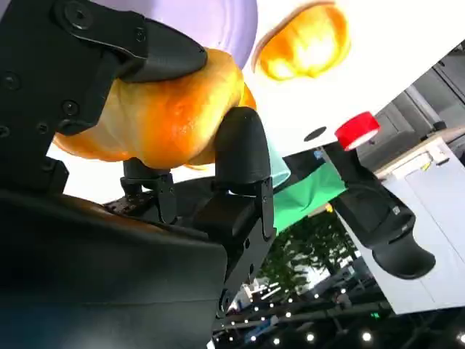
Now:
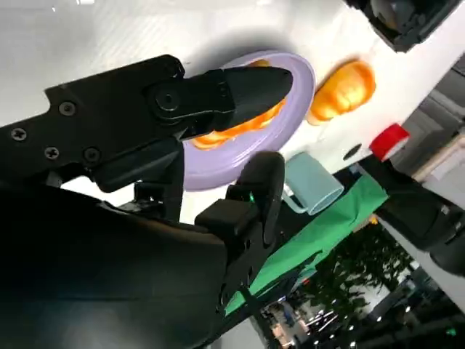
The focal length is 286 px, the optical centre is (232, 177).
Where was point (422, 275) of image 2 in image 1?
[362, 264]
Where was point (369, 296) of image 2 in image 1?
[311, 276]
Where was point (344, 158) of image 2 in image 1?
[305, 139]
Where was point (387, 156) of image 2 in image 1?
[353, 147]
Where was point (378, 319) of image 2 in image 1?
[316, 296]
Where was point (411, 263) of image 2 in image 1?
[355, 252]
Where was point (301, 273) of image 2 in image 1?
hidden
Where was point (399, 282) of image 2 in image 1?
[341, 267]
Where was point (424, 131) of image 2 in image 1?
[396, 130]
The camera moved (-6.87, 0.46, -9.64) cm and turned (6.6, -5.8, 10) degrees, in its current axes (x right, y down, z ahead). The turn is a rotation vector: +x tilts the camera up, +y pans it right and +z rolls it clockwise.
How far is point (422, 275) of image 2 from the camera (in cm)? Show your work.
Match in image 1: (362, 264)
Lens distortion: small
Corrected for the turn = (362, 264) rotated by (-6.6, 5.8, -10) degrees = (423, 278)
Parallax in y = 278 - 275 = 3 px, too small to triangulate
Depth by eye ≈ 417.9 cm
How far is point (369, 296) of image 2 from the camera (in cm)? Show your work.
Match in image 1: (311, 276)
Lens distortion: small
Corrected for the turn = (311, 276) rotated by (-6.6, 5.8, -10) degrees = (368, 300)
Parallax in y = 300 - 296 = 4 px, too small to triangulate
Depth by eye ≈ 420.3 cm
